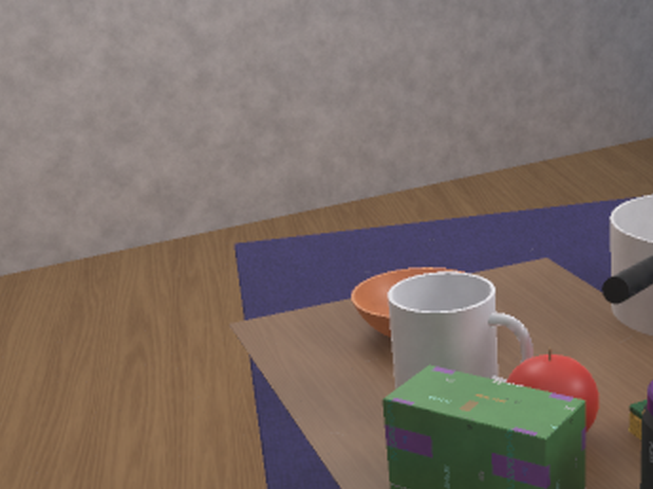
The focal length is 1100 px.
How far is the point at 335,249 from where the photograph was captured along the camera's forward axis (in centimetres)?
132.4

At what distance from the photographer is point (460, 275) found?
93.5 cm

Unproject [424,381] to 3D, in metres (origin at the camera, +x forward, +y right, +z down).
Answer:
(0.795, 0.071, 0.100)

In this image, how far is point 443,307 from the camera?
3.118ft

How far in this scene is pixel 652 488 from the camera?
2.322 feet

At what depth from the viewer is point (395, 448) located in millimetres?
785

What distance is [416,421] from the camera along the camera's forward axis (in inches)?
30.07

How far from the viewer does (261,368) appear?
3.373ft

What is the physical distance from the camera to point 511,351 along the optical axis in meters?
1.009

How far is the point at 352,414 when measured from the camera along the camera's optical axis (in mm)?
926
